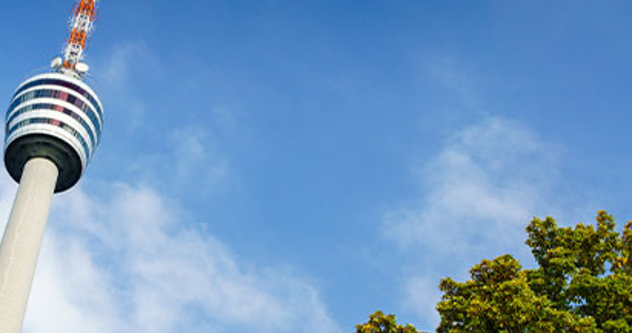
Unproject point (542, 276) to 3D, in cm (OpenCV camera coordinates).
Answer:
(841, 418, 2776)

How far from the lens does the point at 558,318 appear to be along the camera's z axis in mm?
23764

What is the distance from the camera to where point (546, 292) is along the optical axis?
92.4 feet

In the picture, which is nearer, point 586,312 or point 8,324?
point 586,312

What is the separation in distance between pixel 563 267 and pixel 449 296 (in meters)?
4.36

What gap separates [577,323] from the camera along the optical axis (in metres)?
23.4

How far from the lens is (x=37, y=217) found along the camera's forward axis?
56283mm

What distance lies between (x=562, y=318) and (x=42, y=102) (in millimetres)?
51424

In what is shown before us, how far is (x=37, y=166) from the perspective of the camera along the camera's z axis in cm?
6037

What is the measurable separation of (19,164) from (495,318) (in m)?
50.8

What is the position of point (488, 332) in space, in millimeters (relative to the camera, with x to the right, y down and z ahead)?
(5918, 5769, 25327)

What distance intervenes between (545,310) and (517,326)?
3.41 feet

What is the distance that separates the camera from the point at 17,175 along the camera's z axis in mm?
63391

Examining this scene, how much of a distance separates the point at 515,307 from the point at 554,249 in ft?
21.6

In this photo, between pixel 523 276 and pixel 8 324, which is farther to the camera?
pixel 8 324

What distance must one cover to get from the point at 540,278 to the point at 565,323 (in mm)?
3741

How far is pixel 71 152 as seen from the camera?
6252 cm

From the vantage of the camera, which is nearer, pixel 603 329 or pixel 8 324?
pixel 603 329

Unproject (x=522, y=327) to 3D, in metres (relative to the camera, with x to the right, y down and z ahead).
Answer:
(6.69, 5.30, 24.05)

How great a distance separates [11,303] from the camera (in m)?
50.7

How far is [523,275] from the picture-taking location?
25234mm
